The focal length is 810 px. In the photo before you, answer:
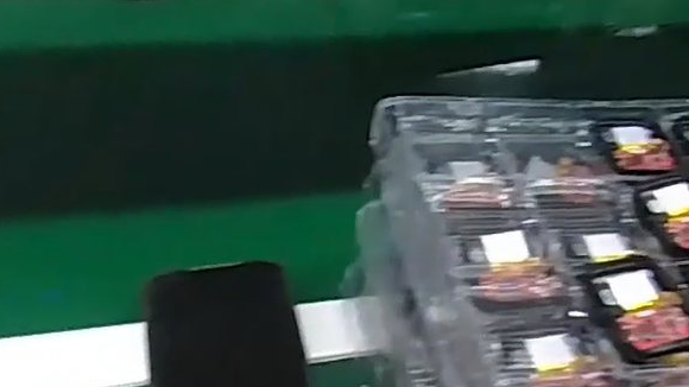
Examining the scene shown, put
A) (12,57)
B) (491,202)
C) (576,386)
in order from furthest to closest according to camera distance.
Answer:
1. (12,57)
2. (491,202)
3. (576,386)

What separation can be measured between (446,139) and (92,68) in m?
0.57

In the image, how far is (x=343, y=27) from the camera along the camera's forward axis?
0.91 m

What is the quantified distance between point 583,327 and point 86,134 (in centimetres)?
68.4

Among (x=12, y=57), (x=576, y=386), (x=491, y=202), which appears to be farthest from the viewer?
(x=12, y=57)

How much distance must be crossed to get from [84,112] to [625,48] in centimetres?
64.7

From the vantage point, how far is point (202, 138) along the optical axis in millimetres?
913

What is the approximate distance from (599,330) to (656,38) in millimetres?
786

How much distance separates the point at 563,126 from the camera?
16.40 inches

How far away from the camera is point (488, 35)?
3.082 feet

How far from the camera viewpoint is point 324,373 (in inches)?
16.59

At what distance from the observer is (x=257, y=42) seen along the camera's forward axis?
0.90m

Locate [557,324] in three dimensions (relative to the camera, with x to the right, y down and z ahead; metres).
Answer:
(0.085, 0.052, 0.317)

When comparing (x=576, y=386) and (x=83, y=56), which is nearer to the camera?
(x=576, y=386)

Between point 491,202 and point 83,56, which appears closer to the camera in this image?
point 491,202

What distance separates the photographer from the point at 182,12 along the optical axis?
0.86 meters

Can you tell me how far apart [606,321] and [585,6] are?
2.400ft

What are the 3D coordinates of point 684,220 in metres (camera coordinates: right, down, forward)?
(0.158, 0.012, 0.365)

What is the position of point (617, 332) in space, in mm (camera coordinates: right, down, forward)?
(105, 54, 306)

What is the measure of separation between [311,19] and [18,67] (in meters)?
0.31

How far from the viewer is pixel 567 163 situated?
40.6cm

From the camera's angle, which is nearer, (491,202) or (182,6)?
(491,202)

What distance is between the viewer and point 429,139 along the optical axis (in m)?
0.40
